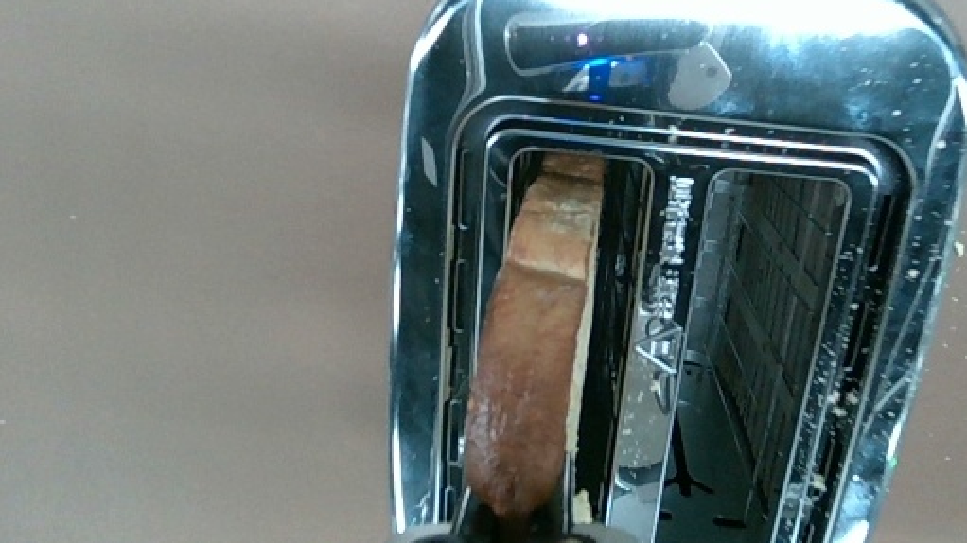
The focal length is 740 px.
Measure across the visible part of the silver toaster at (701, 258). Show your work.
Actual size ≈ 14.8 cm
Edge pixels: (399, 198), (936, 306)
Size in pixels = √((936 − 399)² + (306 − 198)²) = 548 px
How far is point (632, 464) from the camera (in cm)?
21.6
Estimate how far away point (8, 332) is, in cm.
41.5
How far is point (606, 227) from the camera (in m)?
0.203
